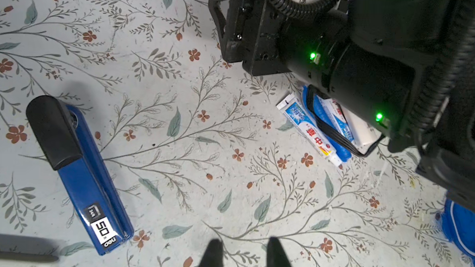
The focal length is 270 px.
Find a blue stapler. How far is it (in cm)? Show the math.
Pixel: (57, 123)
Endpoints: (44, 95), (116, 246)
Apparent size = sqrt((116 - 44)**2 + (246 - 95)**2) = 167 px
Actual size ~ 14.4 cm
Distance = focal length * actual size / apparent size = 270 * 14.4 / 167 = 23.3 cm
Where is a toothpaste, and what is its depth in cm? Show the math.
Pixel: (291, 108)
Endpoints: (283, 99), (341, 161)
Apparent size = sqrt((341 - 283)**2 + (161 - 99)**2) = 85 px
Actual size ~ 10.7 cm
Distance = focal length * actual size / apparent size = 270 * 10.7 / 85 = 34.0 cm
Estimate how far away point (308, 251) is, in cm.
31.3
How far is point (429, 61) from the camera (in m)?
0.118
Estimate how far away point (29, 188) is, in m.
0.265
